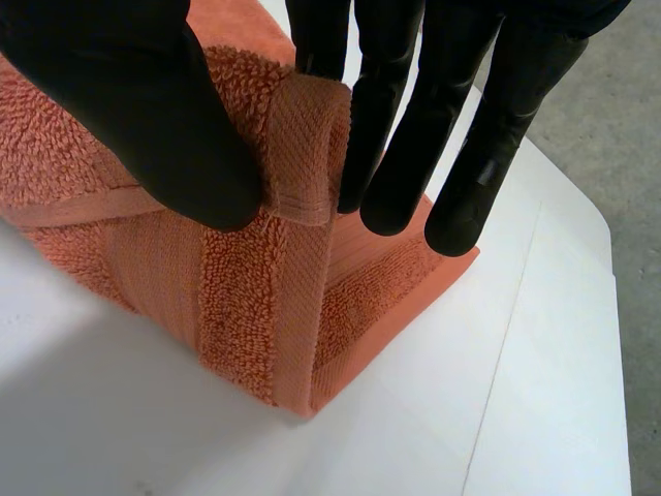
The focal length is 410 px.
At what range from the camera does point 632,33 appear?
1.658ft

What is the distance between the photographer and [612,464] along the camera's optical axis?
0.279 metres

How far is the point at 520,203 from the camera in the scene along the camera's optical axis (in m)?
0.444

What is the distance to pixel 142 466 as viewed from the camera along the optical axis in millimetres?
140

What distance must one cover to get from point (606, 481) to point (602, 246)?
34.8 centimetres

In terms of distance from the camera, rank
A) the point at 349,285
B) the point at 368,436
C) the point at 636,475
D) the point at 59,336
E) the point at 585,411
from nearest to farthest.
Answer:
the point at 59,336
the point at 368,436
the point at 349,285
the point at 585,411
the point at 636,475

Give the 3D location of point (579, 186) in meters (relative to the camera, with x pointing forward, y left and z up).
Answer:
(0.615, -0.386, 0.089)

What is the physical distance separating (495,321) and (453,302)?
41 mm

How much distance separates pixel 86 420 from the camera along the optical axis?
139mm

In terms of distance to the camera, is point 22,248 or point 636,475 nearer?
point 22,248

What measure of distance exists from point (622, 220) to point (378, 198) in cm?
64.5

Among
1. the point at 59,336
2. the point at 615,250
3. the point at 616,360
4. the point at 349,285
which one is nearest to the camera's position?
the point at 59,336

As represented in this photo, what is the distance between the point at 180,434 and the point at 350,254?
0.136 meters

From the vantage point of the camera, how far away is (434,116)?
12.4cm

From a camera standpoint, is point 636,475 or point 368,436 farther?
point 636,475

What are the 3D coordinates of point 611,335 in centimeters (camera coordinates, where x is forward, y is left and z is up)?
(38.7, -27.4, -8.7)

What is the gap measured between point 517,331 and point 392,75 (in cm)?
24.1

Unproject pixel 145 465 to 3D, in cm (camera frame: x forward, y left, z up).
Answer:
(14.1, 6.3, -7.7)

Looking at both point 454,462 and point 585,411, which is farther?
point 585,411

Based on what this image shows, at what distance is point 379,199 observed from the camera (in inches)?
5.00

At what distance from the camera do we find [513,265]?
14.06 inches

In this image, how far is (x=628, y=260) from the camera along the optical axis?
24.80 inches

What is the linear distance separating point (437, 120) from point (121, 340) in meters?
0.141
